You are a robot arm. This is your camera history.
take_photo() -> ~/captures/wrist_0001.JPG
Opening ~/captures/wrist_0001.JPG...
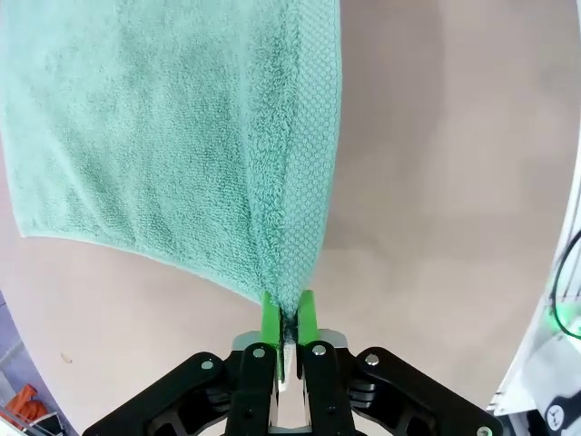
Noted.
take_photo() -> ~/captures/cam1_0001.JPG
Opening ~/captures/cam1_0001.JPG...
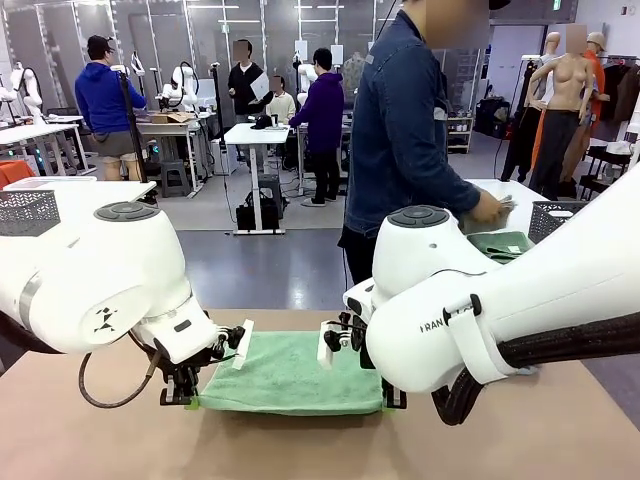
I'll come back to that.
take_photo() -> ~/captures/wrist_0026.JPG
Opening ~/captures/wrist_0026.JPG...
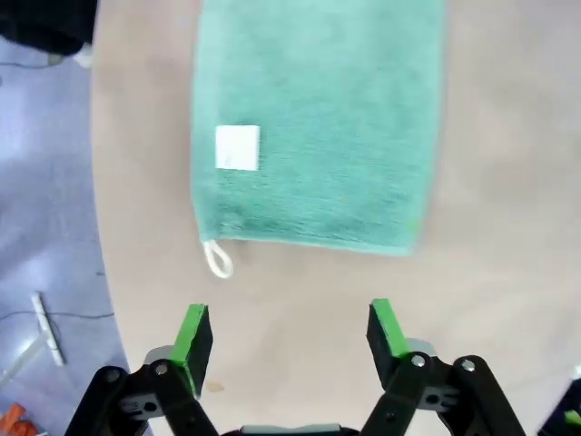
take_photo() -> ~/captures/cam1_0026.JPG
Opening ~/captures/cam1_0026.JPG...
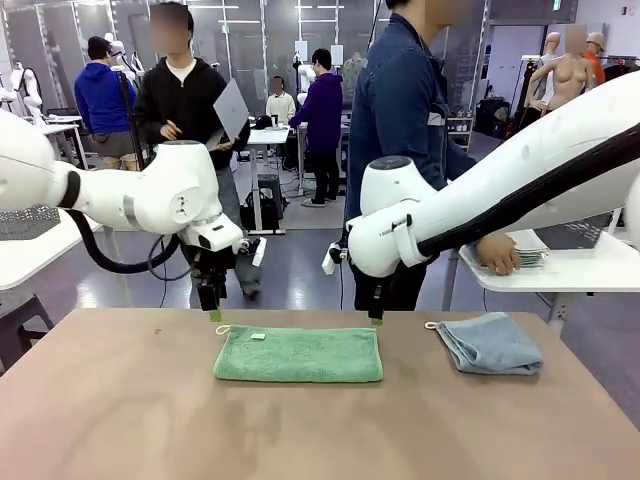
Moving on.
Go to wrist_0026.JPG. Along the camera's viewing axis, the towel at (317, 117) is 22.2 centimetres out.
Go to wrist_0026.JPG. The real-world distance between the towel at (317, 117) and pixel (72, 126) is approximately 132.2 centimetres.
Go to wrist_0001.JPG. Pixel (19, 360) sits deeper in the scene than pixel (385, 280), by 172.9 centimetres.
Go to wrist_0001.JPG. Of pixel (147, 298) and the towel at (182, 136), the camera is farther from pixel (147, 298).
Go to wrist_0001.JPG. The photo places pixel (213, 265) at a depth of 23.5 centimetres.
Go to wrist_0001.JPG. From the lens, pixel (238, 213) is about 21.8 centimetres away.
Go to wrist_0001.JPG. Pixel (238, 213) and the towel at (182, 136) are 6.4 centimetres apart.
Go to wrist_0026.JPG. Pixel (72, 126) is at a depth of 111.6 centimetres.
